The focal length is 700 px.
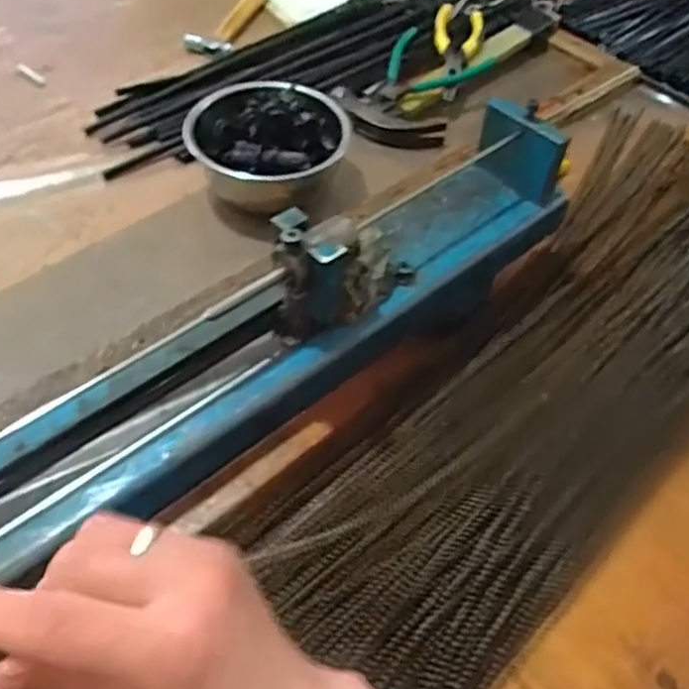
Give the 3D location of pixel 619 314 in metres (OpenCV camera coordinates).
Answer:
(0.231, -0.025, 0.588)

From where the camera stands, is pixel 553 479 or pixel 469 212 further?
pixel 469 212

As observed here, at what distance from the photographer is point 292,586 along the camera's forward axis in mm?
408

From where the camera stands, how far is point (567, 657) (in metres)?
0.42

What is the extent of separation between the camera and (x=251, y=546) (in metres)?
0.42

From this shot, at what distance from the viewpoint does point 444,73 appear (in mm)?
771

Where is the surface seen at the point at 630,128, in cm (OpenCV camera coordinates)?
(31.6, -23.9, 77.0)

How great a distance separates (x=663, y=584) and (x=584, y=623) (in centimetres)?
6.3

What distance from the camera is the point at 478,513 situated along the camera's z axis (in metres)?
0.46

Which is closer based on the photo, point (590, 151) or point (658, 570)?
point (658, 570)

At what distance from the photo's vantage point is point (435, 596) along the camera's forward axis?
0.42m

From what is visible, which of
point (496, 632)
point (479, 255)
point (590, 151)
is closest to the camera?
point (496, 632)

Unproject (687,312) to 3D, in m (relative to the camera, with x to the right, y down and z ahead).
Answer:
(0.286, -0.027, 0.584)

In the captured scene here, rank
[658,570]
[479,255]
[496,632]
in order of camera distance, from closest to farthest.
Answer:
[496,632] → [658,570] → [479,255]

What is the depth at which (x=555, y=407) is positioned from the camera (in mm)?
516

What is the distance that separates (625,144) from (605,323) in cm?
27.7

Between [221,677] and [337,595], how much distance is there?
17.6 centimetres

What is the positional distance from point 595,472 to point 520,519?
0.07 meters

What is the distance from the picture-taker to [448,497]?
18.26 inches

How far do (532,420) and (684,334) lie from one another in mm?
163

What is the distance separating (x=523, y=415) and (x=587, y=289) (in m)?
0.16

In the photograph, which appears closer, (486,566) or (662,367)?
(486,566)

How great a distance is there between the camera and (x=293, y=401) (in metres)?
0.44
